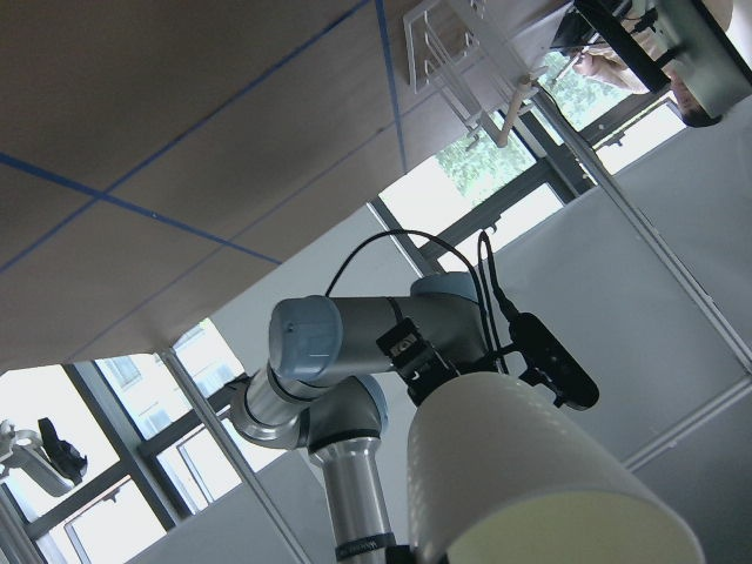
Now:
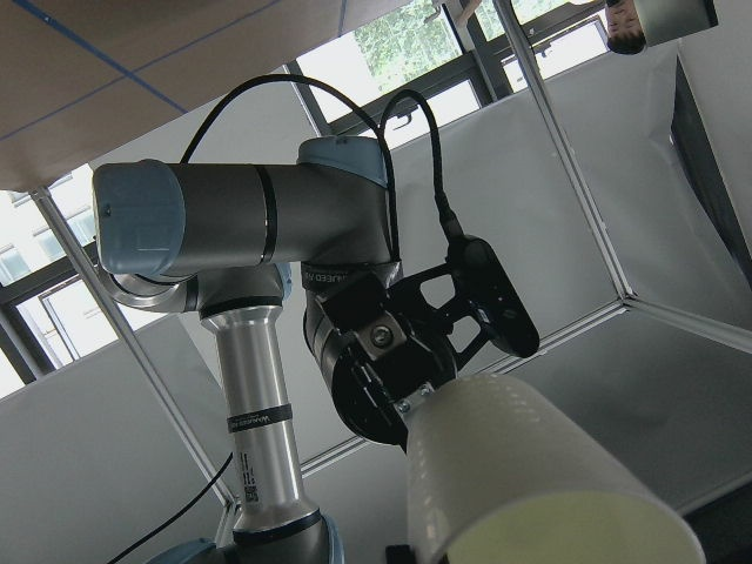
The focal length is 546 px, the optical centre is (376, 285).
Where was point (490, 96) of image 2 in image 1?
[572, 193]
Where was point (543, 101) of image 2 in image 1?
[614, 192]
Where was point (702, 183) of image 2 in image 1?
out of view
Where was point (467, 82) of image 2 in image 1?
[545, 185]
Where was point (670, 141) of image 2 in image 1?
out of view
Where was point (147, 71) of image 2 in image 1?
[241, 237]
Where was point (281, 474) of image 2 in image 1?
out of view
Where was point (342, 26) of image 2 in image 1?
[406, 166]
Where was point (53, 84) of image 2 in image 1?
[167, 262]
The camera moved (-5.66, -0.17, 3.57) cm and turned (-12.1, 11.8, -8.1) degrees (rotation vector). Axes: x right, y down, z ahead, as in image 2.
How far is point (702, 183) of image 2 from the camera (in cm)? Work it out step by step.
Same point in image 1: out of view, so can't triangulate
Depth by eye ≈ 282.3 cm
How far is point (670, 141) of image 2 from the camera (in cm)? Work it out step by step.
Same point in image 1: out of view, so can't triangulate
Depth by eye ≈ 282.1 cm
